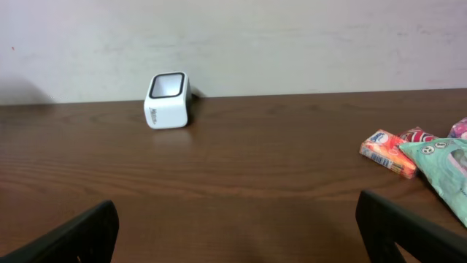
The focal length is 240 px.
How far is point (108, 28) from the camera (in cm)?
56.3
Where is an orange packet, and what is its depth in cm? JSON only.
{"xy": [387, 152], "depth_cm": 33.7}
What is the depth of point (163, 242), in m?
0.272
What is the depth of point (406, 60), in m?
0.515
